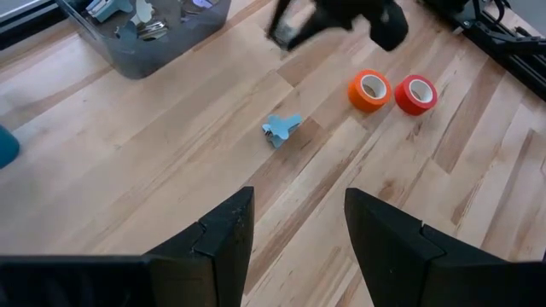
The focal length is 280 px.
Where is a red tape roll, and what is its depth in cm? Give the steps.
Pixel: (415, 96)
Endpoints: (402, 82), (429, 108)
Span in pixels = √((429 − 402)² + (108 − 82)²) = 37 px
Real span ≈ 5.9 cm
Depth = focal length × real span ÷ span in pixels = 280 × 5.9 ÷ 37 = 44.6 cm
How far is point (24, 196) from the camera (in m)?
0.283
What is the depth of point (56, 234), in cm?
27.9
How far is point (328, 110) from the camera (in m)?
0.414
